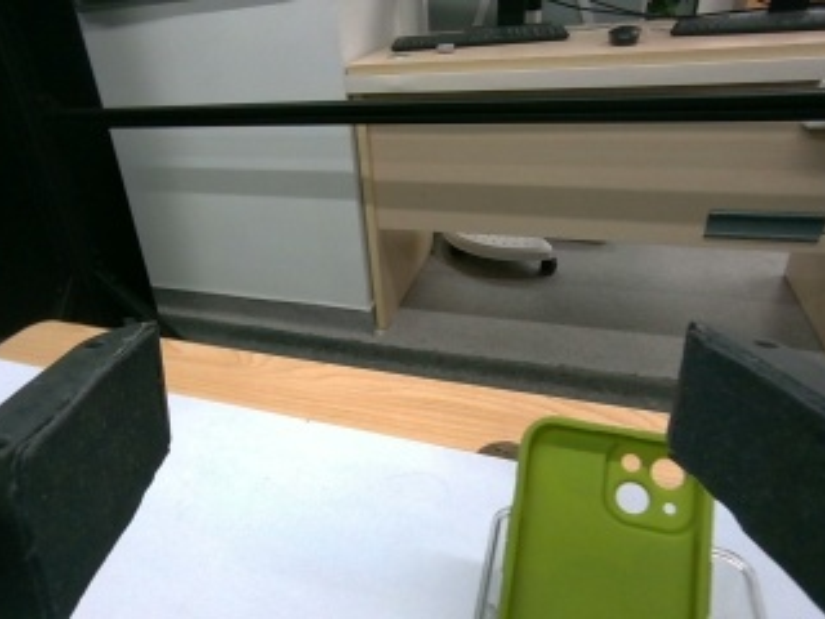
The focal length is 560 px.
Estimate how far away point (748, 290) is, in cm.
170.4
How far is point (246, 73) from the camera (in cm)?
138.2
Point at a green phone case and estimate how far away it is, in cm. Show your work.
Pixel: (609, 560)
Edges: (512, 517), (710, 524)
Size in pixels = √((710 − 512)² + (524 − 517)²) = 198 px
Physical size ≈ 7.6 cm
Depth = focal length × physical size / size in pixels = 560 × 7.6 / 198 = 21.5 cm
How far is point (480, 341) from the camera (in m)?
1.610
